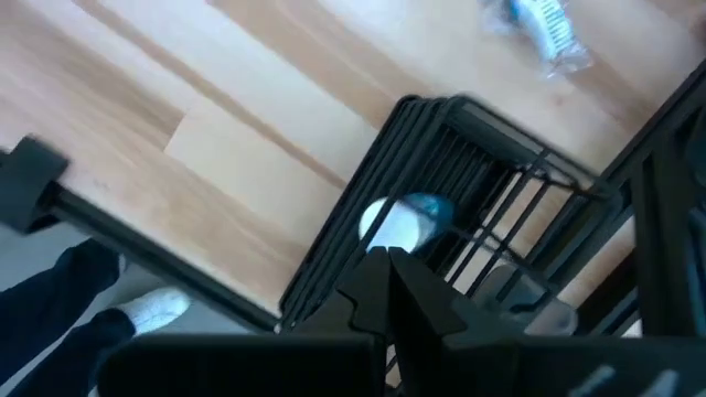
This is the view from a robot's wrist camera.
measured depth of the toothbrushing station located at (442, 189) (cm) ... 21.7
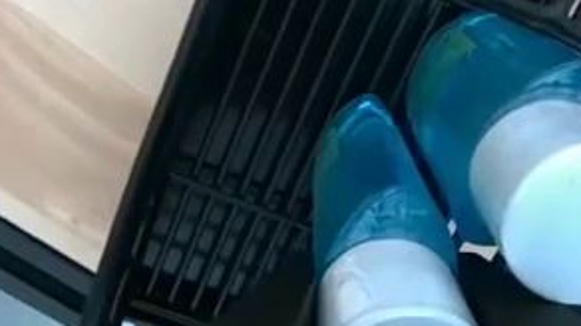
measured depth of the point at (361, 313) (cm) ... 7.8
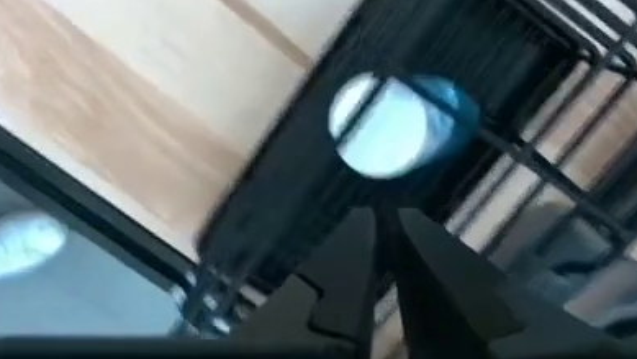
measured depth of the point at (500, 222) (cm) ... 23.1
